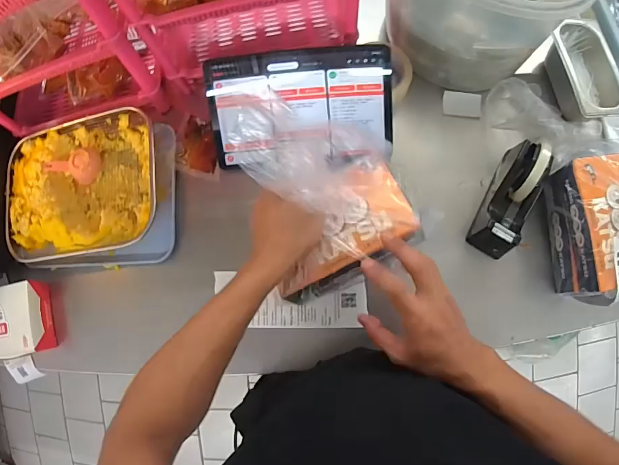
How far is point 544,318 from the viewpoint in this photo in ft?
1.916

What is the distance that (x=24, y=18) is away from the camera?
1.485 feet

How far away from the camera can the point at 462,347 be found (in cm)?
37.6

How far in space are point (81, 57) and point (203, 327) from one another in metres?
0.386

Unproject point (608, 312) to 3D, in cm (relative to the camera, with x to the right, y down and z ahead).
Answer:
(47.3, 13.0, 53.5)

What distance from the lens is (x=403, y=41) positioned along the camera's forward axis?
0.575m

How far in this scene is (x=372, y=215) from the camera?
459 millimetres

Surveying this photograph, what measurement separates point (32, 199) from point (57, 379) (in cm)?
127.5

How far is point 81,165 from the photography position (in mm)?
569

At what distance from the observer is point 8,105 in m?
0.628

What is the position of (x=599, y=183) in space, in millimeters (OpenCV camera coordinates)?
(370, -62, 442)

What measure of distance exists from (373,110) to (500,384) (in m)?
0.382

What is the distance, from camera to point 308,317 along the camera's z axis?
56.8cm

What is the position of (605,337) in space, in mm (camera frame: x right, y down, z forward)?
(1127, 410, 1279)

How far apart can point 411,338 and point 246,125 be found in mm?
268

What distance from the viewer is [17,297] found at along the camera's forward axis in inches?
21.61
